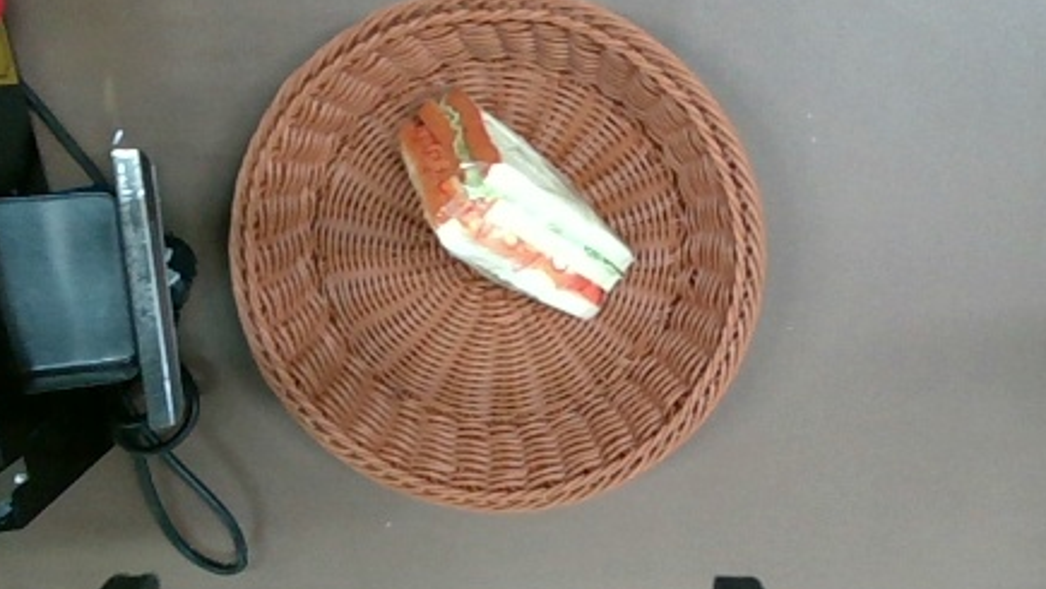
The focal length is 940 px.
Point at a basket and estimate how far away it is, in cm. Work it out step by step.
Position in the image: (342, 352)
Endpoints: (229, 250), (765, 250)
Size in pixels = 765 − 229 = 536 px
Real size ≈ 29.5 cm
Depth = focal length × real size ÷ size in pixels = 940 × 29.5 ÷ 536 = 51.7 cm
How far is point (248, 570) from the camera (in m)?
0.63
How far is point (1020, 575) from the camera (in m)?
0.61
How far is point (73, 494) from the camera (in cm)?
62.1
